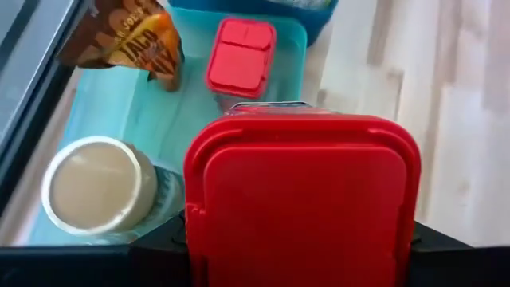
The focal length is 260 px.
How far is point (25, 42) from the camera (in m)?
0.290
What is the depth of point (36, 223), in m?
0.253
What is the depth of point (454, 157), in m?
0.267
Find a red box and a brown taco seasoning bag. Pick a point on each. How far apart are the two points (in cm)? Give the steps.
Red box: pixel (245, 43), depth ≈ 20.6 cm
Brown taco seasoning bag: pixel (124, 35), depth ≈ 22.0 cm
Offset in the image plane ≈ 10.5 cm
Depth offset = 22.0 - 20.6 = 1.4 cm
Distance = √(offset in the image plane² + depth offset²) = √(10.5² + 1.4²) = 10.6 cm
